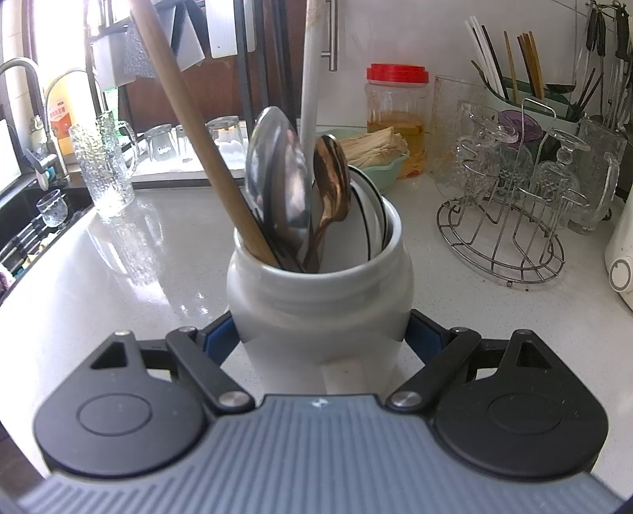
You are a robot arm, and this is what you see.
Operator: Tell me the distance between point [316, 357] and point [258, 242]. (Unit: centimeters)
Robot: 4.1 cm
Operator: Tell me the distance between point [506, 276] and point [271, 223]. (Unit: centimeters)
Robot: 25.5 cm
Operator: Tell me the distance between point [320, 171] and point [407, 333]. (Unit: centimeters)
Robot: 7.0 cm
